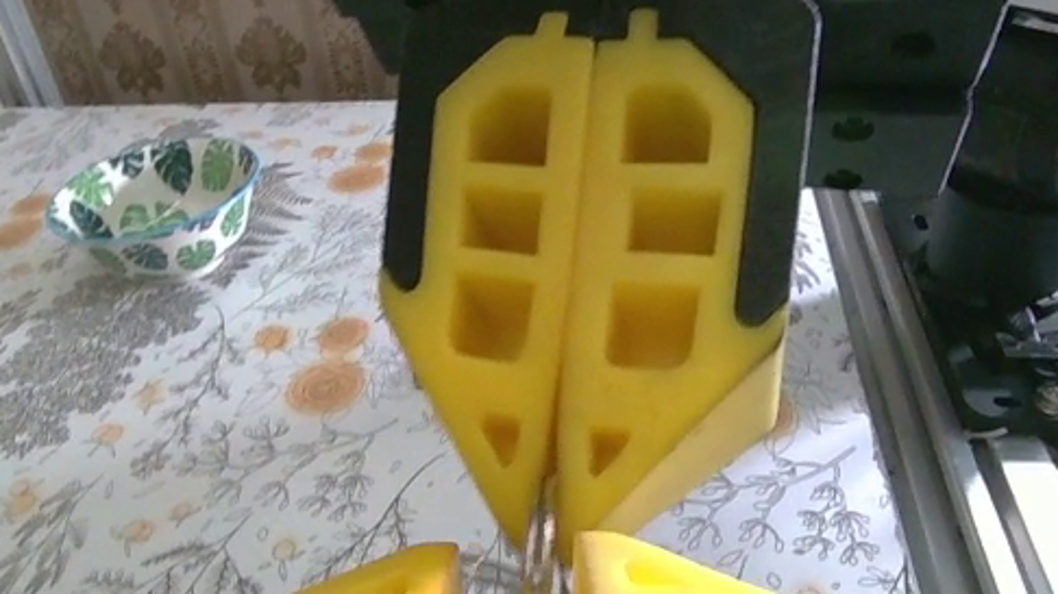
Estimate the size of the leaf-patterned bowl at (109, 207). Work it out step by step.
Real span ≈ 11.7 cm
Opposite edges: (48, 208), (249, 208)
Span in the image = 249 − 48 = 201 px
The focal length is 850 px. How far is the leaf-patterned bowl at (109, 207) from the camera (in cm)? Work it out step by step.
Distance = focal length × real span ÷ span in the image = 850 × 11.7 ÷ 201 = 49.5 cm
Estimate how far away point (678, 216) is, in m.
0.101
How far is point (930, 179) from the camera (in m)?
0.145
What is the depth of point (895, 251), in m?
0.466
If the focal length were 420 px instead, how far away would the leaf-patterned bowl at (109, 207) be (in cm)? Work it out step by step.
Distance = focal length × real span ÷ span in the image = 420 × 11.7 ÷ 201 = 24.4 cm
